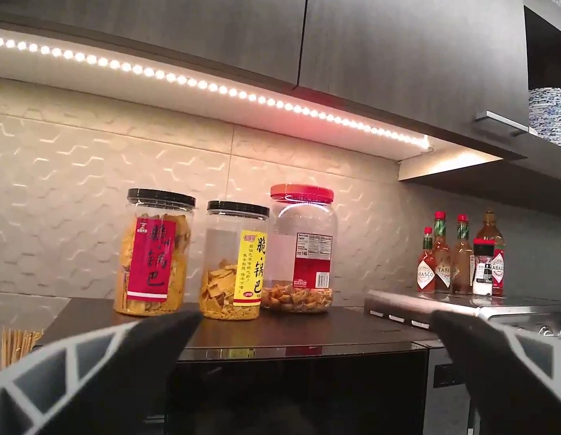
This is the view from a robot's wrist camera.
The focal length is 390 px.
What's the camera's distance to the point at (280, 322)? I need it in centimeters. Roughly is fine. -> I'd say 56 centimeters.
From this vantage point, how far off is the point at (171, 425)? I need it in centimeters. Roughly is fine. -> Roughly 33 centimeters.
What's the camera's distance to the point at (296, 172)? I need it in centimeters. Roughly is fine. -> The camera is 83 centimeters from the point at (296, 172).
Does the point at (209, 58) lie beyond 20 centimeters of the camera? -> yes
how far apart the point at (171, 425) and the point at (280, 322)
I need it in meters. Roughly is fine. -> Estimated: 0.25 meters.
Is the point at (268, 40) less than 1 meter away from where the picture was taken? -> yes
